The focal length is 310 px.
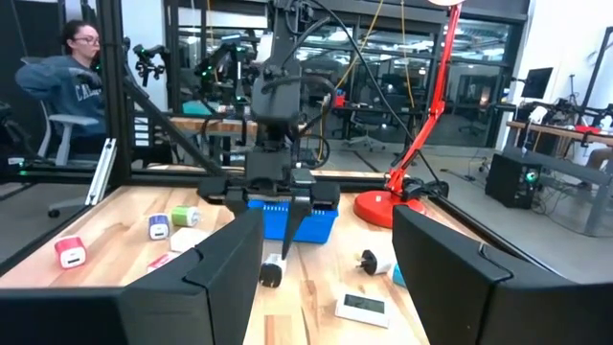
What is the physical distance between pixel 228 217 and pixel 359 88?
4.09m

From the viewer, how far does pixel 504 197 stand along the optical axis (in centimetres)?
306.4

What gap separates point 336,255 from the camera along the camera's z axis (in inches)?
19.11

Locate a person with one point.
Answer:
(71,81)

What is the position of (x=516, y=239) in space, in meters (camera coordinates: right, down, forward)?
(1.629, 0.534, 2.369)

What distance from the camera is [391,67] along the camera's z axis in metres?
4.69

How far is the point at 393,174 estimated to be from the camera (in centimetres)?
65.1

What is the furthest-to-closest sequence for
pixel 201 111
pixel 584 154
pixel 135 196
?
pixel 584 154 → pixel 201 111 → pixel 135 196

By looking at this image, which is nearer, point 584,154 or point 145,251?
point 145,251

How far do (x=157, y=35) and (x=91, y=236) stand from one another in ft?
11.68

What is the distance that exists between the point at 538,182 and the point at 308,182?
342.9cm

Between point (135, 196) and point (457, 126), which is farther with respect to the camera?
point (457, 126)

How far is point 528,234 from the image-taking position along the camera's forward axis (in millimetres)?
2459

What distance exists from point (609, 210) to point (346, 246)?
3.34 m

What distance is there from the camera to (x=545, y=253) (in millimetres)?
2188

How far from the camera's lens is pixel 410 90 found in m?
4.60

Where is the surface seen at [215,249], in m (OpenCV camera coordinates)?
(-0.021, 0.019, 0.073)

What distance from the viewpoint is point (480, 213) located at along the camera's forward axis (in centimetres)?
283.8
